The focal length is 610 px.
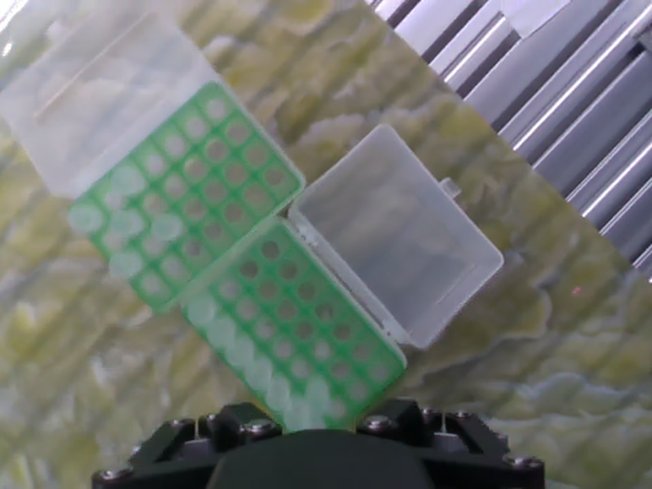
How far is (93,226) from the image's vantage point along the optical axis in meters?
0.37

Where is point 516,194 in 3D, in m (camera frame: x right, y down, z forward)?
(0.157, -0.041, 0.503)

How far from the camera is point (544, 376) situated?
0.52m

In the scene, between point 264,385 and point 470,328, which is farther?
point 470,328

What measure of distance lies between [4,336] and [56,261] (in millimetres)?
78

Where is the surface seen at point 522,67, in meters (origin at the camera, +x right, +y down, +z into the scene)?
(0.159, -0.144, 0.496)

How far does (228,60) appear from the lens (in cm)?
49.5

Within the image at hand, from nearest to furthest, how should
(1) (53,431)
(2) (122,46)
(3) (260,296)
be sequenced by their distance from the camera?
(3) (260,296), (2) (122,46), (1) (53,431)

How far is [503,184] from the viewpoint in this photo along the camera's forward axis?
0.50 metres

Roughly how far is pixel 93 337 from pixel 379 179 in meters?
0.27

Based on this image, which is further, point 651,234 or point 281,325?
point 651,234

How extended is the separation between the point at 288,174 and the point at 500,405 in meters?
0.29

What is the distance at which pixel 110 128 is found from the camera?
1.629 feet

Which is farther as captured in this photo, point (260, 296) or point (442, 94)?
point (442, 94)

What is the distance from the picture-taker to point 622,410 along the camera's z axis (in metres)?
0.52

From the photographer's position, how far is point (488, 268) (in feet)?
1.39

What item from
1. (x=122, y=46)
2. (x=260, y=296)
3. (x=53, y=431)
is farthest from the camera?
(x=53, y=431)

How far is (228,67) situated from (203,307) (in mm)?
216

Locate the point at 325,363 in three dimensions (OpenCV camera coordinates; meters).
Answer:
(0.000, 0.074, 0.382)

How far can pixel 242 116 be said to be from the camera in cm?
36.8

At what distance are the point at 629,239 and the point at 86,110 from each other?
0.46m

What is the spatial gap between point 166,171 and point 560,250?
324 mm

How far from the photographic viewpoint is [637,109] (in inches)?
19.66
